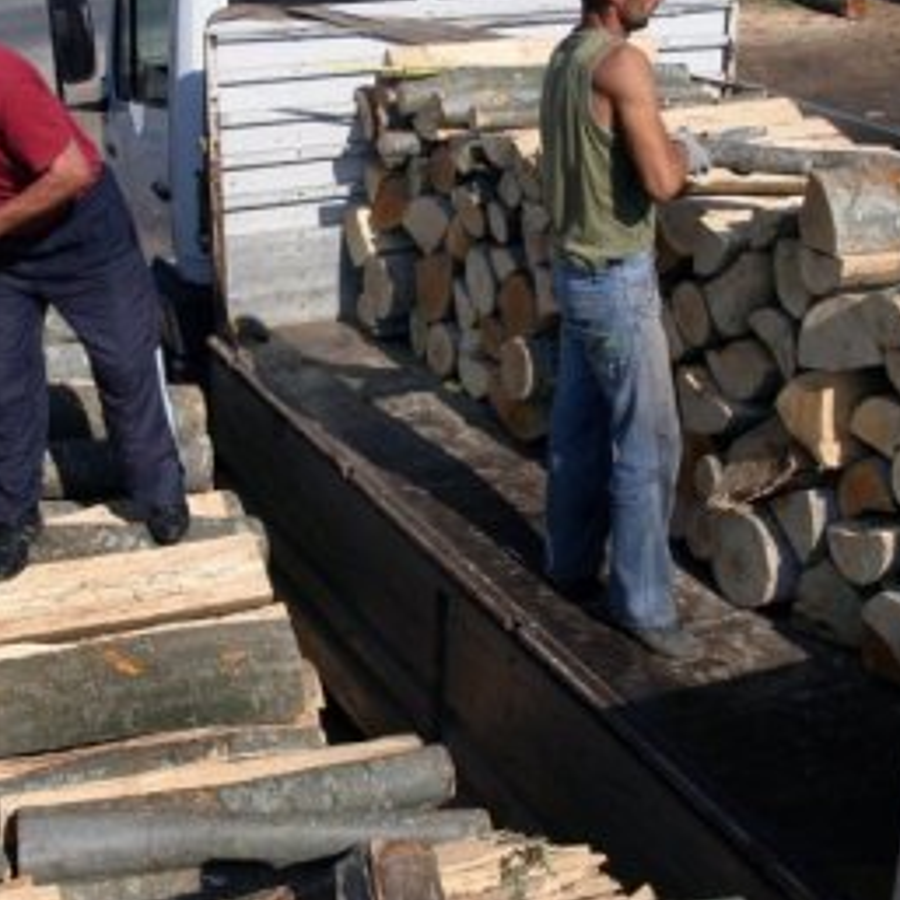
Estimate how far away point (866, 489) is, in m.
4.59
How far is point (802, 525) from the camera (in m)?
4.69
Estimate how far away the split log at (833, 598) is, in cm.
460.2
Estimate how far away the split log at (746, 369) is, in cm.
495.3
